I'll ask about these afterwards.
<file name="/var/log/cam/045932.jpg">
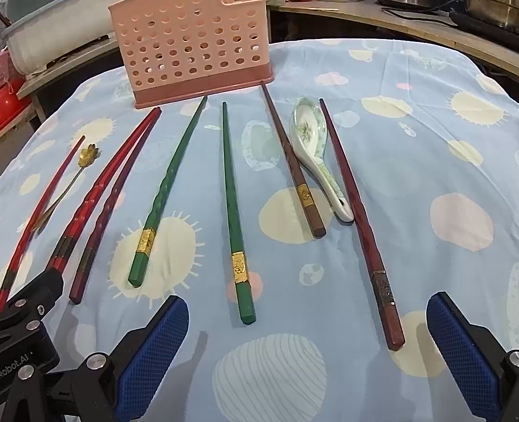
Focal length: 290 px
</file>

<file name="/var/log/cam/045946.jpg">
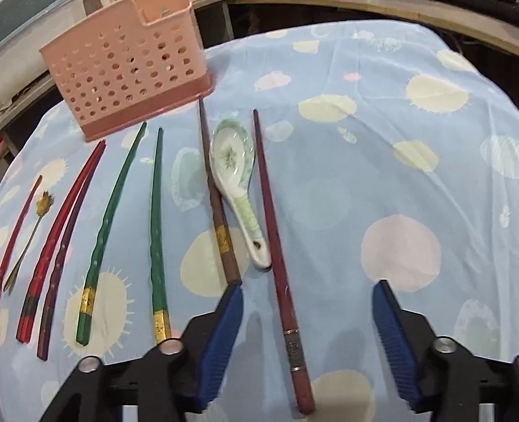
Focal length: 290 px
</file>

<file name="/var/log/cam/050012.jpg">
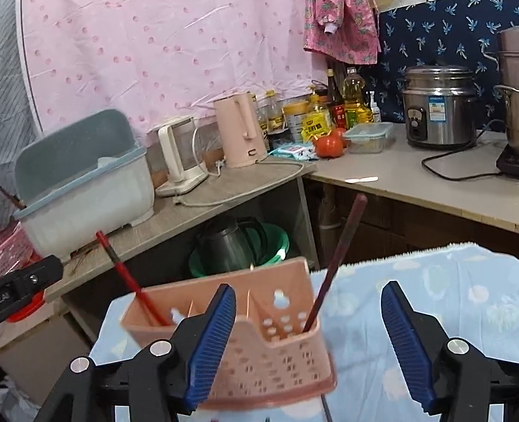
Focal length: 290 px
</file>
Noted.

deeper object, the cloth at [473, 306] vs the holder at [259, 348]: the cloth
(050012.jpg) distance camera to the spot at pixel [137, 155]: 68.7 centimetres
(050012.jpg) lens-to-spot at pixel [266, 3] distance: 101.7 centimetres
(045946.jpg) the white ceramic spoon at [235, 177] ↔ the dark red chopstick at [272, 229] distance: 5.1 centimetres
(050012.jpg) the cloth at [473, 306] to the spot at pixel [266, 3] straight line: 125.8 centimetres
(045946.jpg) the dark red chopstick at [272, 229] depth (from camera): 17.1 centimetres
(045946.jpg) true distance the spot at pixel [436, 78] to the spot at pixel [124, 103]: 34.0 centimetres
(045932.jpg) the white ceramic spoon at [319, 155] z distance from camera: 20.5 centimetres
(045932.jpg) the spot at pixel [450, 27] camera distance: 54.0 centimetres
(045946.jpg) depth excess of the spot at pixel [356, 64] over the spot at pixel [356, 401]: 18.3 centimetres
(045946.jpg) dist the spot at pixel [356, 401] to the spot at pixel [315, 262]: 7.5 centimetres
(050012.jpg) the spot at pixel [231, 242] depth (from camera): 89.1 centimetres
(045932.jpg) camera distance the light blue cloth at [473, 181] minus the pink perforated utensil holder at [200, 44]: -12.2 centimetres
